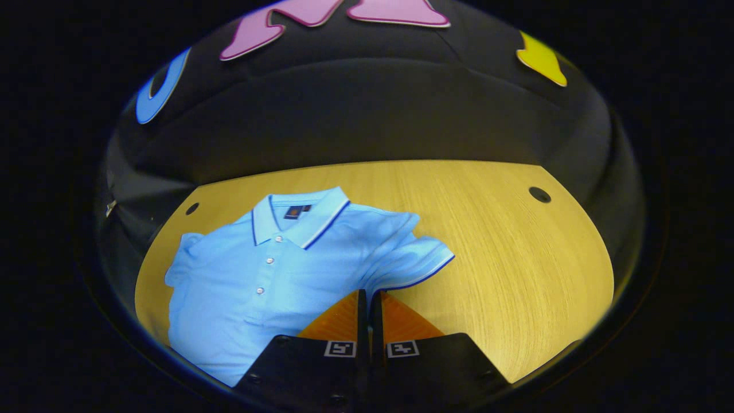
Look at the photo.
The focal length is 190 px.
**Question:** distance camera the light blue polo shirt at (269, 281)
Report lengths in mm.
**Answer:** I'd say 183 millimetres.

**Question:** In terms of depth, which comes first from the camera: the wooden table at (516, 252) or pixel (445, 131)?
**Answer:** The wooden table at (516, 252).

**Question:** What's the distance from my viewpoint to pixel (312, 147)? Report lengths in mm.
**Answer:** Depth: 341 millimetres.

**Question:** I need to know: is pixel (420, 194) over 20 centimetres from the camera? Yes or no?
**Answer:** yes

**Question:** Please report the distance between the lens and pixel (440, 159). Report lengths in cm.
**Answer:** About 37.2 centimetres from the camera.

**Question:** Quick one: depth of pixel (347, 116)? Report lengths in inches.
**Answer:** 10.9 inches.

